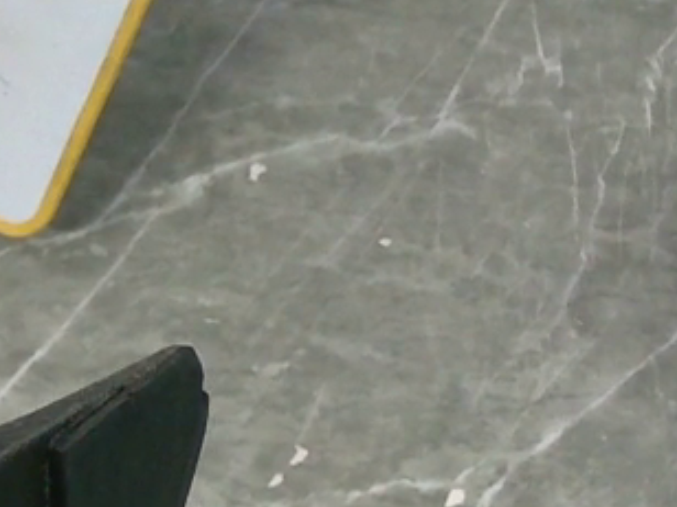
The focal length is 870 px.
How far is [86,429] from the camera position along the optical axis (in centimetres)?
11.0

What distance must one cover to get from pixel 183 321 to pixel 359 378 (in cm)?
9.1

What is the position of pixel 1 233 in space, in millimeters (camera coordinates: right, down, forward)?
(-163, -10, 458)

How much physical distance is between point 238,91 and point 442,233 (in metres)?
0.13

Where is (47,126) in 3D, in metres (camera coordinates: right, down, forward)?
(-0.127, -0.057, 0.412)

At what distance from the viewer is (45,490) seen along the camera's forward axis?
0.330 ft

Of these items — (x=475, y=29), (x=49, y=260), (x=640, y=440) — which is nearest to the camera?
(x=640, y=440)

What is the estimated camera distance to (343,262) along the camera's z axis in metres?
0.45

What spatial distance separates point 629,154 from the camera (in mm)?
464

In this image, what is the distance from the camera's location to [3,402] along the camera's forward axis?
43.5 centimetres

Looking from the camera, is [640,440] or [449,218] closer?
[640,440]

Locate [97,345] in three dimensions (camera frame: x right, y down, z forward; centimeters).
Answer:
(-11.4, 4.5, 44.2)

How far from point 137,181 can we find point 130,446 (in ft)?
1.17

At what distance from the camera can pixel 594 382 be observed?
0.43 metres

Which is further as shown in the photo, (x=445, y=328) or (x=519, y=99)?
(x=519, y=99)

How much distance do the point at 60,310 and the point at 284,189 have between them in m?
0.12

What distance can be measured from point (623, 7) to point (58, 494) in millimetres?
467

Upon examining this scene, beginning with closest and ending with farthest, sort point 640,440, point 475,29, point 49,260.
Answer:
point 640,440 → point 49,260 → point 475,29

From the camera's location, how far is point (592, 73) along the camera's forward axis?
0.48 meters

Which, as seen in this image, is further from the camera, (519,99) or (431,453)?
(519,99)

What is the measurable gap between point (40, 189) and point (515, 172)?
23.3 cm

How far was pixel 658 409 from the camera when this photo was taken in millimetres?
425

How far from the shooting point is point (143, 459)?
127 mm
